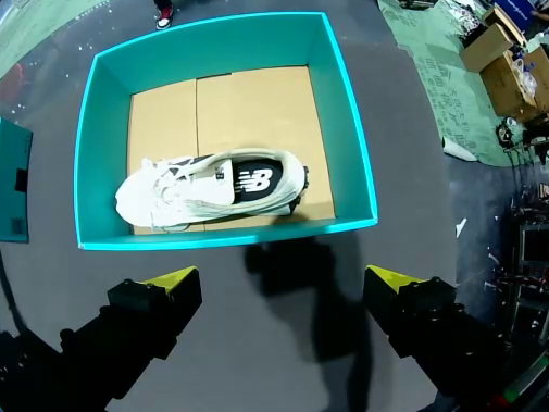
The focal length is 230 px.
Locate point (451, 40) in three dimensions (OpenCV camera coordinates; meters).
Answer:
(1.671, -1.518, 1.242)

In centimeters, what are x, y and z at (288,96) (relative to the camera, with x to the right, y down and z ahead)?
(2.4, -19.1, 36.9)

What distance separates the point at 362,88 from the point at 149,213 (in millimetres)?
429

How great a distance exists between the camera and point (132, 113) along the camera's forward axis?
35.6 centimetres

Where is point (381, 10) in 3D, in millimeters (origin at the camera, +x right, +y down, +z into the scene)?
(867, -1583, 1216)

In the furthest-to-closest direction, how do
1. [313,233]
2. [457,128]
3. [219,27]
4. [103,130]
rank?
[457,128]
[103,130]
[219,27]
[313,233]

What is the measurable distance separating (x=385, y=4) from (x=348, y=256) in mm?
2145

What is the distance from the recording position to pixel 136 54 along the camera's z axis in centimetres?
25.7

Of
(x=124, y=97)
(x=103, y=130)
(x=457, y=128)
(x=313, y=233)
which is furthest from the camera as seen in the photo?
(x=457, y=128)

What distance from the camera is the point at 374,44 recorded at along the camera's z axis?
39.0 centimetres

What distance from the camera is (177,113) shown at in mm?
360

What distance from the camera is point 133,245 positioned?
217 mm

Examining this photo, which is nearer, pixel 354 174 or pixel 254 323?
pixel 354 174

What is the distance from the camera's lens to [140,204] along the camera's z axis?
0.284m

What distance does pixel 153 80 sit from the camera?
0.337 metres

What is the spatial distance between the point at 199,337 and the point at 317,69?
500mm

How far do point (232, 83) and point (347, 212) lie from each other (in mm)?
295

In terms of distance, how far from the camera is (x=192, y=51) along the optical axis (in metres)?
0.289

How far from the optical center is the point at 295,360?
0.353 m

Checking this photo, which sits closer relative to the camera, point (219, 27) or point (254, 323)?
point (219, 27)

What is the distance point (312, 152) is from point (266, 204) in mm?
149

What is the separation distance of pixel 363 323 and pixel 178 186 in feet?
1.249
